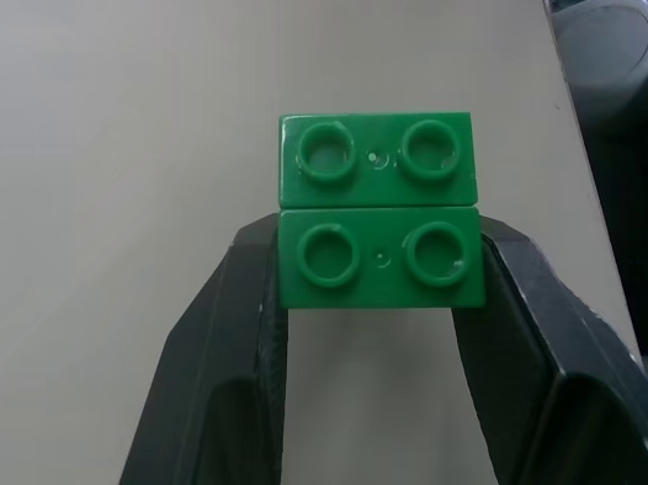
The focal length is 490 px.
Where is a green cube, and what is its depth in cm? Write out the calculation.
Location: (349, 257)
Opposite edges: (278, 259), (480, 256)
Size in the image = sqrt((480 - 278)^2 + (259 - 256)^2) = 202 px
True size: about 3.3 cm
Distance from the camera = focal length * true size / size in the image = 490 * 3.3 / 202 = 8.0 cm
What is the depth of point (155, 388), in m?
0.061
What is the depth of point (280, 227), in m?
0.082
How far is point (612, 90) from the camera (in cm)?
31.6
